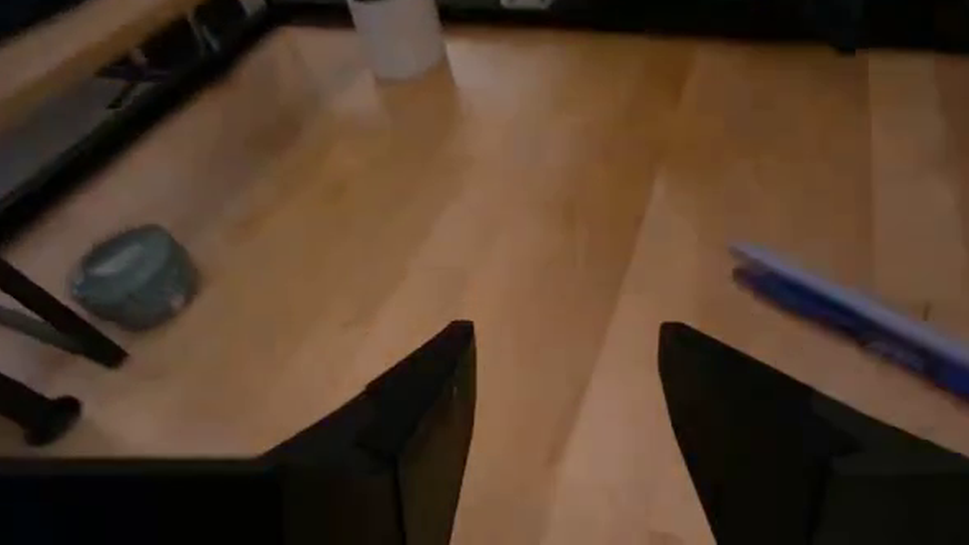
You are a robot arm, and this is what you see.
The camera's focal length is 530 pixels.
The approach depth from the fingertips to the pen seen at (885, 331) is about 0.138 meters.
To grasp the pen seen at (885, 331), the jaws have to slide right.
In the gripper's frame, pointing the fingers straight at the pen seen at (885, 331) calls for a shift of 0.173 meters right and 0.071 meters down.
